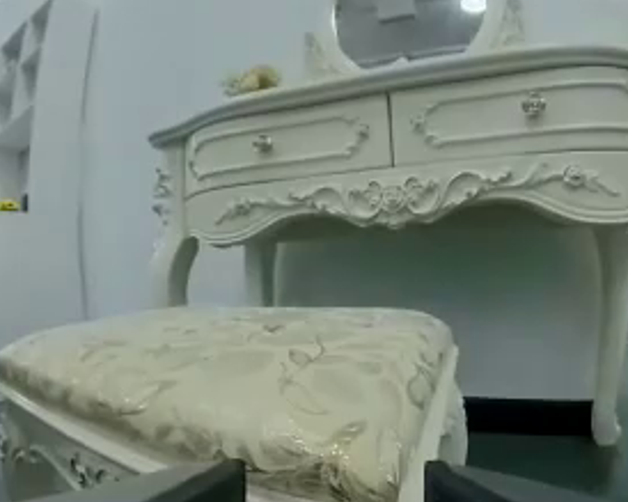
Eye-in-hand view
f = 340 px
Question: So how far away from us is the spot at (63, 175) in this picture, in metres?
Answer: 1.495 m.

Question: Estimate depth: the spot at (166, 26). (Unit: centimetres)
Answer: 132.8 cm.

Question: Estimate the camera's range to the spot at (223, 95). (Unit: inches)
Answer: 44.3 in.

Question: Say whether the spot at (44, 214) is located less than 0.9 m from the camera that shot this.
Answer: No.

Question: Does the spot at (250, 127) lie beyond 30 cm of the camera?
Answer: Yes.

